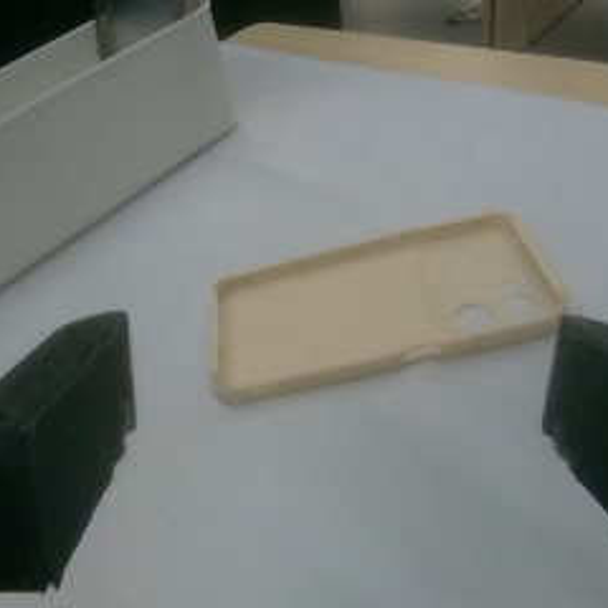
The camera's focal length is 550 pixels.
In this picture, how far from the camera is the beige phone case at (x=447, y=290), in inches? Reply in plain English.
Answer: The depth of the beige phone case at (x=447, y=290) is 11.0 in.
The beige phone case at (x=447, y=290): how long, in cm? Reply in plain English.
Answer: The longest side of the beige phone case at (x=447, y=290) is approximately 17.1 cm.
